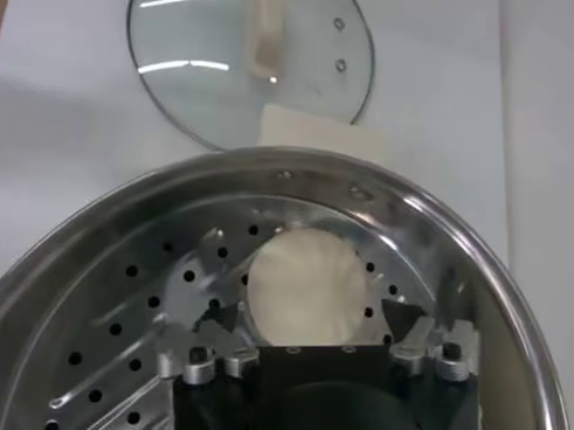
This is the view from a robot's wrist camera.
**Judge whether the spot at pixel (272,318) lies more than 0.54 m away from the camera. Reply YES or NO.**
NO

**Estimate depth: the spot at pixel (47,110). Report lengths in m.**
0.379 m

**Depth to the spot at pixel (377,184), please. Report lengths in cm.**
20.5 cm

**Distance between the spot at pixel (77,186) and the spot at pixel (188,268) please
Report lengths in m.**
0.204 m

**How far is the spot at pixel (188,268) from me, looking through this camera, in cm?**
23.7 cm

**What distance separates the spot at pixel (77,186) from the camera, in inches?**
14.6 in

